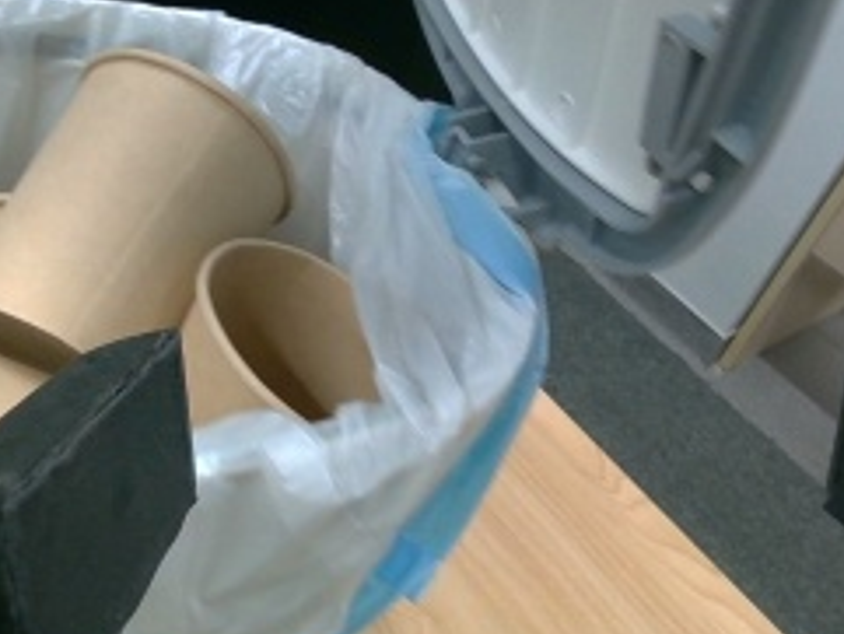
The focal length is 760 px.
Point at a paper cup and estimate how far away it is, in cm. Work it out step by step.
Pixel: (155, 180)
Edges: (46, 369), (220, 86)
Size in the image = sqrt((220 - 46)^2 + (369 - 86)^2) = 332 px
Actual size: about 8.8 cm
Depth = focal length * actual size / size in the image = 760 * 8.8 / 332 = 20.1 cm
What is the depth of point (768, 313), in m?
1.562
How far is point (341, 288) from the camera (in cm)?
22.7
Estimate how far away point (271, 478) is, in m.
0.129
